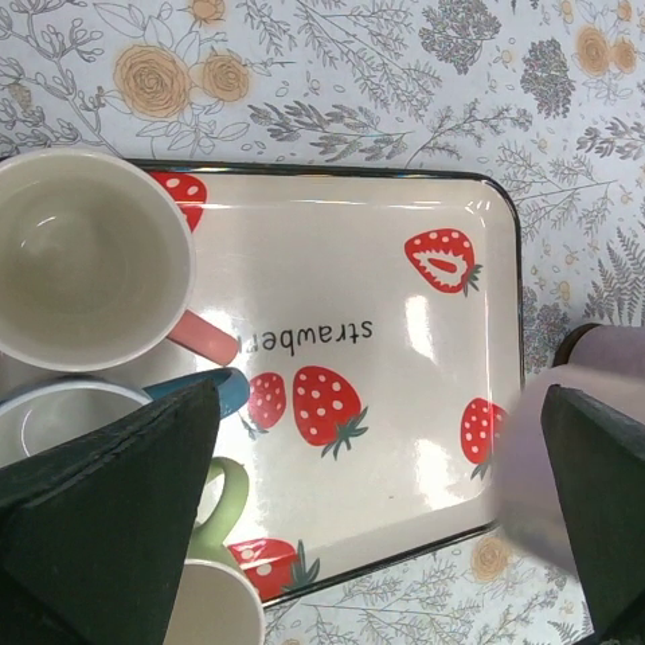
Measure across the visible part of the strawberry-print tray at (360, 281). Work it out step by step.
True span ≈ 27.0 cm
Edges: (322, 169), (413, 554)
Span in the image = √((413 − 322)² + (554 − 169)²) = 396 px
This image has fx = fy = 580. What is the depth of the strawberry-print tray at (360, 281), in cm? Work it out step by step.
Depth = focal length × true span ÷ span in the image = 580 × 27.0 ÷ 396 = 39.5 cm
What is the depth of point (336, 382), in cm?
38.2
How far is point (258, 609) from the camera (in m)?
0.256
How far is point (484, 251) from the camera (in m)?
0.434
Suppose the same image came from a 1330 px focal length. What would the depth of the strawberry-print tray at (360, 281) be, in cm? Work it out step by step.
Depth = focal length × true span ÷ span in the image = 1330 × 27.0 ÷ 396 = 90.7 cm
